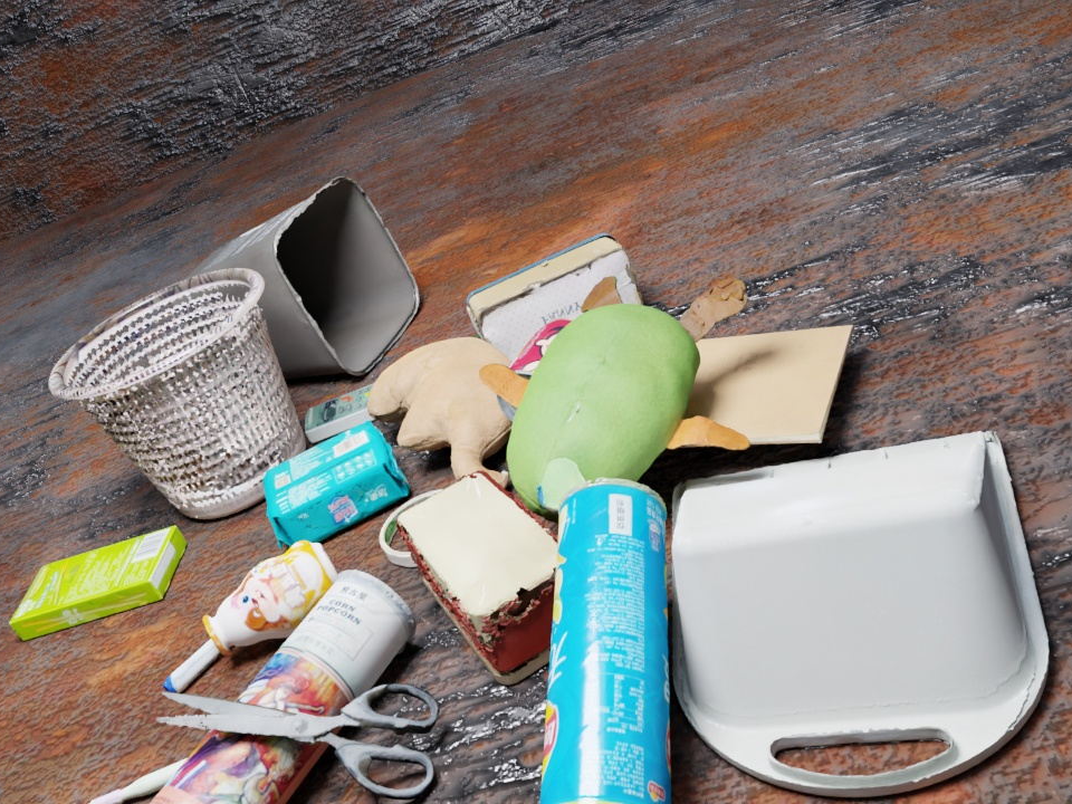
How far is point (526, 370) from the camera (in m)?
0.868
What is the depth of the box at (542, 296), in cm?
104.4
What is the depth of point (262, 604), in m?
0.781
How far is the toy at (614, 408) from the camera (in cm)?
78.4
